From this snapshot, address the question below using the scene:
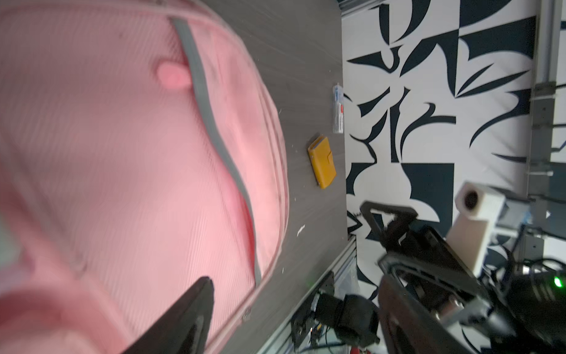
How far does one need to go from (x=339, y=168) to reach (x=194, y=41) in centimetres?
55.6

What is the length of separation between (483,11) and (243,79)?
0.671 metres

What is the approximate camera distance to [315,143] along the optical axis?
0.505 metres

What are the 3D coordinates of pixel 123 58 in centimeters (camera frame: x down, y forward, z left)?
(-6.5, 12.3, 9.2)

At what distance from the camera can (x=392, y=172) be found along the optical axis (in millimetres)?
650

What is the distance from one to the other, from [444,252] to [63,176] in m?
0.306

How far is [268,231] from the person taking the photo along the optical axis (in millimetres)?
220

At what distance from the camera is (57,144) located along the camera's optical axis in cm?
11.2

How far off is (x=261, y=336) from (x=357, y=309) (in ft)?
0.673

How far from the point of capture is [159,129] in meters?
0.141

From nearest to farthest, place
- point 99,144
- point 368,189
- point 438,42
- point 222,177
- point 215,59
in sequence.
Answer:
point 99,144, point 215,59, point 222,177, point 438,42, point 368,189

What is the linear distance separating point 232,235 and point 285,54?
14.08 inches

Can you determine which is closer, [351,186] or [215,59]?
[215,59]

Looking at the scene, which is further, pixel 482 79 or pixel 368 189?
pixel 368 189

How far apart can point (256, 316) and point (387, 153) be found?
0.563 meters

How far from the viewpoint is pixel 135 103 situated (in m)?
0.131

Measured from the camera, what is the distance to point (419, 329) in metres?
0.064

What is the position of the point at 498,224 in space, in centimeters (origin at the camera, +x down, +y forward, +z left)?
(4.2, 18.6, -20.5)

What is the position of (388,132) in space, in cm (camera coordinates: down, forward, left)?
(-13.4, 63.8, -33.9)

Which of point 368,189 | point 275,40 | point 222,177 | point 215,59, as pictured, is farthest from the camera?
point 368,189

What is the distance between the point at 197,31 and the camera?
13.9 cm

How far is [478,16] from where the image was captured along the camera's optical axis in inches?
18.68

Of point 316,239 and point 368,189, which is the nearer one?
point 316,239
